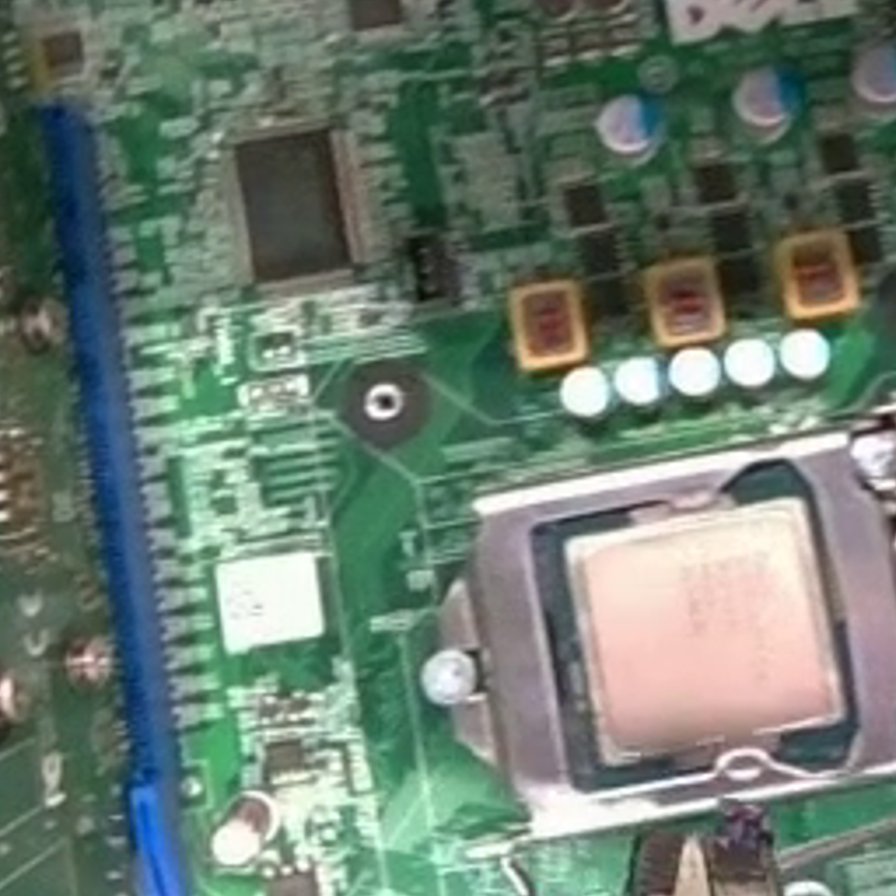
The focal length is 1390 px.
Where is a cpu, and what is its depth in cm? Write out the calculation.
Location: (701, 635)
Endpoints: (587, 653), (827, 605)
Span in the image = sqrt((827 - 587)**2 + (653 - 605)**2) = 245 px
Actual span ~ 3.2 cm
Depth = focal length * actual span / span in the image = 1390 * 3.2 / 245 = 18.2 cm
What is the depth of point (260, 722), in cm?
18.5
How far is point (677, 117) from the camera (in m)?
0.20
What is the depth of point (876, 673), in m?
0.18
